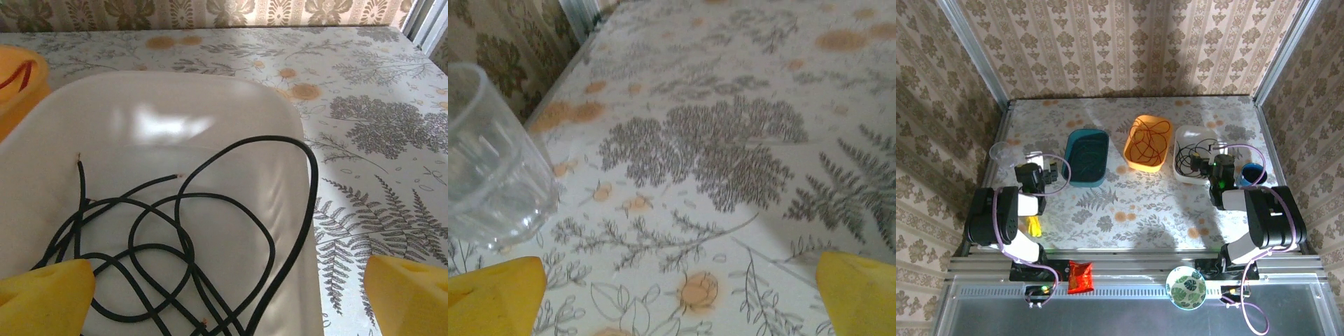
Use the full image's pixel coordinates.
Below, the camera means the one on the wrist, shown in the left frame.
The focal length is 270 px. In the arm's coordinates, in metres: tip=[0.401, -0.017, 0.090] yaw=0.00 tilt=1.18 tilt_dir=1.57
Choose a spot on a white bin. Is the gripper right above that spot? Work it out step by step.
White bin: at (175, 119)
Spot straight below the gripper: (228, 319)
Offset right in the picture ≈ -0.040 m
Offset up in the picture ≈ 0.138 m
Picture right, in the arm's axes = (cos(yaw), sin(yaw)) = (cos(0.00), sin(0.00)) = (1.000, 0.000)
Picture up, in the arm's axes = (-sin(yaw), cos(yaw)) = (0.000, 1.000)
Move = offset right · picture right + offset up · picture up = -0.040 · (1.000, 0.000) + 0.138 · (0.000, 1.000) = (-0.040, 0.138) m
Goal = tip + move = (0.401, -0.017) + (-0.040, 0.138) = (0.361, 0.121) m
Length of the move = √((-0.040)² + 0.138²) = 0.144 m
Lined up (within 0.02 m)? 0.144 ≥ 0.02, so no
